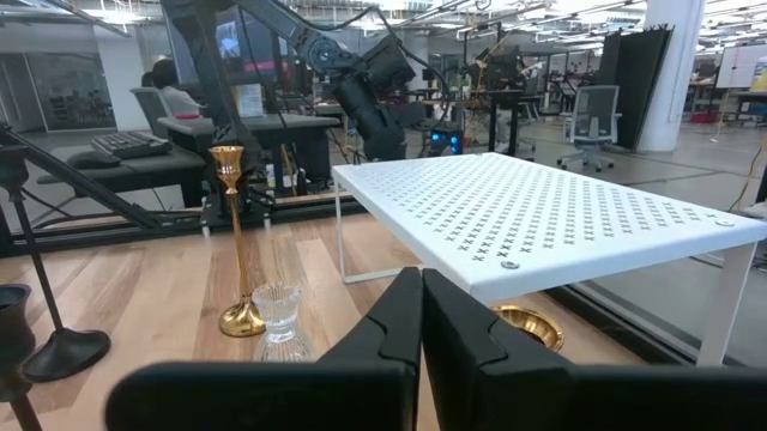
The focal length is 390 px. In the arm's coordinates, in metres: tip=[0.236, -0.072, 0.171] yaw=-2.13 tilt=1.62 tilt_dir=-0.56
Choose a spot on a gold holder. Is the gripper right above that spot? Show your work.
Gold holder: pixel (525, 319)
Going straight down, the gripper lands: below the image
Offset right in the image ≈ 0.135 m
Offset up in the image ≈ 0.260 m
Image right, in the arm's axes = (cos(yaw), sin(yaw)) = (cos(-2.13), sin(-2.13)) = (-0.531, -0.848)
Image up, in the arm's axes = (-sin(yaw), cos(yaw)) = (0.848, -0.531)
Move = offset right × image right + offset up × image up = 0.135 × (-0.531, -0.848) + 0.260 × (0.848, -0.531) = (0.149, -0.253) m
Goal = tip + move = (0.236, -0.072) + (0.149, -0.253) = (0.385, -0.325) m
Length of the move = √(0.149² + (-0.253)²) = 0.294 m
Lined up (within 0.02 m)? 0.294 ≥ 0.02, so no
